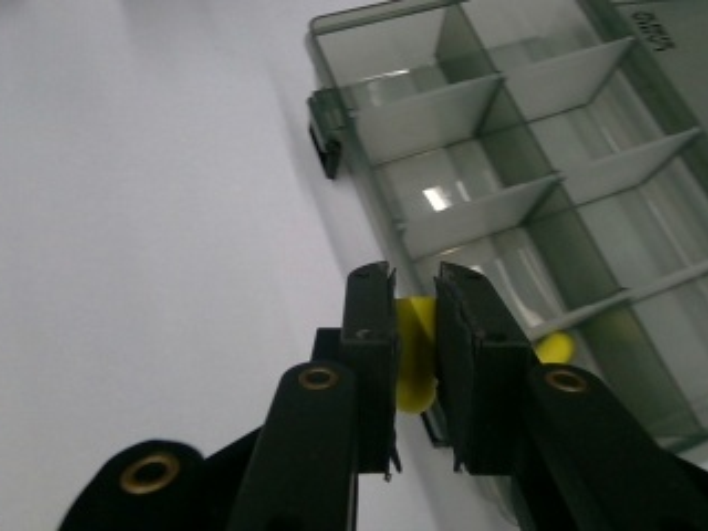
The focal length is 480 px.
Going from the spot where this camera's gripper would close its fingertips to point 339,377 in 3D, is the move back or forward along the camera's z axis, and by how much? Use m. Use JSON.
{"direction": "back", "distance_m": 0.048}

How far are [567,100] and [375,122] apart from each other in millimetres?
101

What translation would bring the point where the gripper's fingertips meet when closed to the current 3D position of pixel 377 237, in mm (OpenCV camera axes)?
(-1, -18, 95)

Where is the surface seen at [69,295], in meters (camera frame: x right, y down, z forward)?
(-0.115, 0.012, 0.196)

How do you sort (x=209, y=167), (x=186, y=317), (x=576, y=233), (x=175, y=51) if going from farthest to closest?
(x=175, y=51), (x=209, y=167), (x=186, y=317), (x=576, y=233)

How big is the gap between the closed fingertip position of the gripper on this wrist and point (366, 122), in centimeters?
9.5

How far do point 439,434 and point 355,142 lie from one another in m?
0.11

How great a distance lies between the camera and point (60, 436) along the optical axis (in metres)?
0.18

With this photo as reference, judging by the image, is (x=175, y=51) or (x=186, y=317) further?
(x=175, y=51)

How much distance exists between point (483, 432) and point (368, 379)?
1.8cm

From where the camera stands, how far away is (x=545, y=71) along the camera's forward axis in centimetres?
19.6

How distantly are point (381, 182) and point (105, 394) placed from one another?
141 millimetres

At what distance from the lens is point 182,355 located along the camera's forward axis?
188mm

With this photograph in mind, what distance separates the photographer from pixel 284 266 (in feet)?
0.66

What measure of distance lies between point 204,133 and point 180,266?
0.215 feet

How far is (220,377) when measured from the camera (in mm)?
186

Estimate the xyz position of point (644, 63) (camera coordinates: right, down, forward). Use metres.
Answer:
(0.121, -0.084, 0.195)

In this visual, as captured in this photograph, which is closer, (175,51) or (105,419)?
(105,419)

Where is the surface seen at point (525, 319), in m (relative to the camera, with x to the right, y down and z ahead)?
(0.070, 0.022, 0.195)

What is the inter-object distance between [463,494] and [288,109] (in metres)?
0.18

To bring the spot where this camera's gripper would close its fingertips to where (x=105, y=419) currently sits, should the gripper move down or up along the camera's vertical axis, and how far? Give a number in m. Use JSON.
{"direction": "down", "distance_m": 0.051}

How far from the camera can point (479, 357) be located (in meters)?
0.07

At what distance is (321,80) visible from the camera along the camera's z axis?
19.3 cm

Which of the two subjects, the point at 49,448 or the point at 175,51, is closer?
the point at 49,448

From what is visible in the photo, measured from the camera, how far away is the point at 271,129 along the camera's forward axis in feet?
0.74

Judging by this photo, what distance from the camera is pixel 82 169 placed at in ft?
0.71

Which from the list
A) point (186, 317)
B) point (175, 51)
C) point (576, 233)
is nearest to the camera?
point (576, 233)
